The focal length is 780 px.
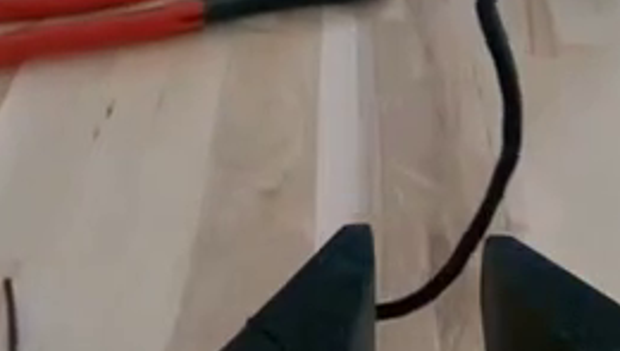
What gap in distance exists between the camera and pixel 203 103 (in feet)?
1.106

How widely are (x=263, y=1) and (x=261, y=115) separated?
0.079m

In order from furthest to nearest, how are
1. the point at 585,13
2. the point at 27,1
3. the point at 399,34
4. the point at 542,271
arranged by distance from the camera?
1. the point at 585,13
2. the point at 399,34
3. the point at 27,1
4. the point at 542,271

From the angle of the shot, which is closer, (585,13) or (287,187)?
(287,187)

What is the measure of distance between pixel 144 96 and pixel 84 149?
0.127ft

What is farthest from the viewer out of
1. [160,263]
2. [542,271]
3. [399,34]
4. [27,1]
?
[399,34]

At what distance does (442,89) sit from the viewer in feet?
1.200

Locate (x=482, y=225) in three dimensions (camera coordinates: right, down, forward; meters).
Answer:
(0.069, 0.020, 0.302)

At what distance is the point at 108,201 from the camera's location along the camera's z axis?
29.4 cm

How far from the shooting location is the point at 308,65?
1.196 feet

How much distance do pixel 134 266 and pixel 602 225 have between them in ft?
0.613

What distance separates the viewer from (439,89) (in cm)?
36.6

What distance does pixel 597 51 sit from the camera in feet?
1.323

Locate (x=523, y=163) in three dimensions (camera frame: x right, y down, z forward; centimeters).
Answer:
(9.5, -0.5, 33.6)

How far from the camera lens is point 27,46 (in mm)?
337

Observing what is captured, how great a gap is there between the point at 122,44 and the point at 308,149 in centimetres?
10.3

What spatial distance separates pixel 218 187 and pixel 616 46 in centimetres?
24.1

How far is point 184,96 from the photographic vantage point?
0.339 metres

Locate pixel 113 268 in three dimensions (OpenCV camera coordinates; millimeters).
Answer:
(-67, 32, 273)

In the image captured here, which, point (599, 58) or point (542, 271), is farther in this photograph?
point (599, 58)

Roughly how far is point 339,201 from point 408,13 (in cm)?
14.4

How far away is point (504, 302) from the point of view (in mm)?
91

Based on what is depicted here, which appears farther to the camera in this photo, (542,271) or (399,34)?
(399,34)
